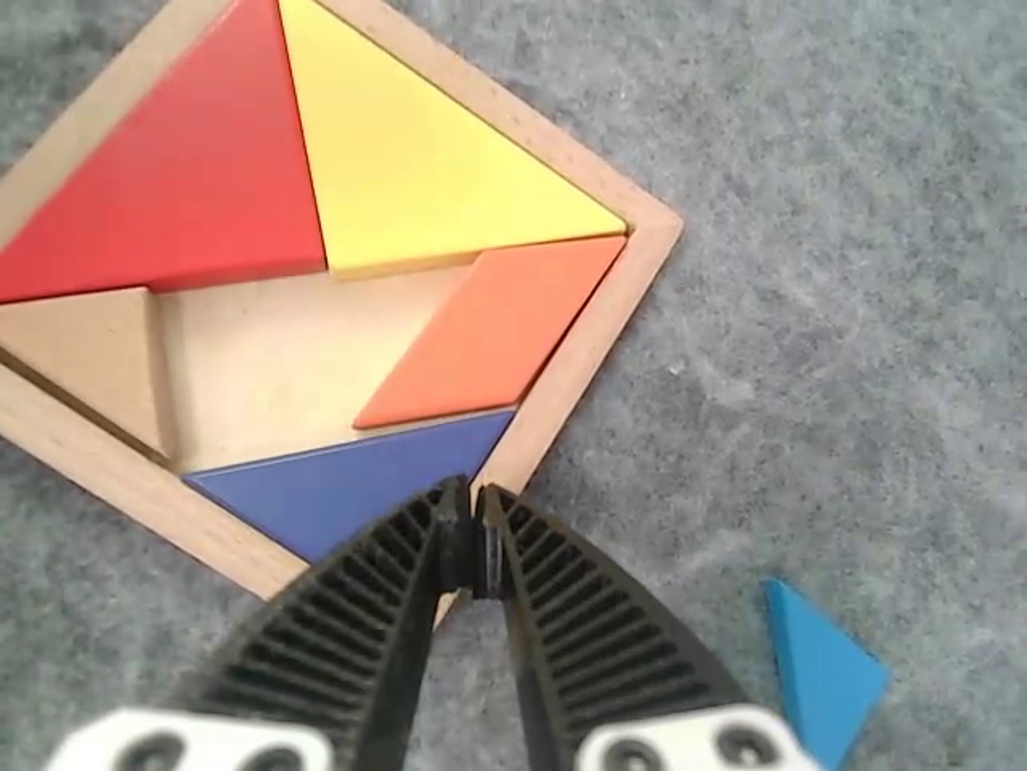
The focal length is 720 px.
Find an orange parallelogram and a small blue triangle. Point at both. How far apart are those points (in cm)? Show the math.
Orange parallelogram: pixel (490, 330), depth ≈ 16.0 cm
Small blue triangle: pixel (822, 665), depth ≈ 16.8 cm
Offset in the image plane ≈ 10.9 cm
Depth offset = 16.8 - 16.0 = 0.8 cm
Total distance = sqrt(offset in the image plane^2 + depth offset^2) = sqrt(10.9^2 + 0.8^2) = 10.9 cm
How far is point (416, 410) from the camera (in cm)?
15.4
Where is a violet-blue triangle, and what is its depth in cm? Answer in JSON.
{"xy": [345, 484], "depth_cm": 14.9}
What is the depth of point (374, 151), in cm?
16.0
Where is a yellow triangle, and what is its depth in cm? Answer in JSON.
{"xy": [419, 161], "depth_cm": 16.2}
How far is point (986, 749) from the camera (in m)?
0.178
